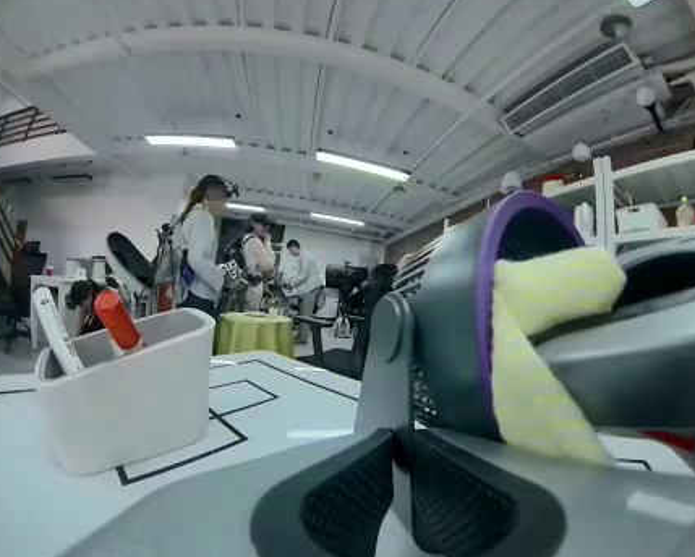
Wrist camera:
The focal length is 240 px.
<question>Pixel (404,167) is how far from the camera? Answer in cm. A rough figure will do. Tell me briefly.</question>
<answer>About 362cm.</answer>
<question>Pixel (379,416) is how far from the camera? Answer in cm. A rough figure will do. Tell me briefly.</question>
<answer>About 11cm.</answer>
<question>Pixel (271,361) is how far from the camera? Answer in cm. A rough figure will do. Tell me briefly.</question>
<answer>About 38cm.</answer>
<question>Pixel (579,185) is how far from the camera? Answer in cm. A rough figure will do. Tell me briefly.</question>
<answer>About 119cm.</answer>
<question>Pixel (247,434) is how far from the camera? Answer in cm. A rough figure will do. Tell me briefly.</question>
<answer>About 18cm.</answer>
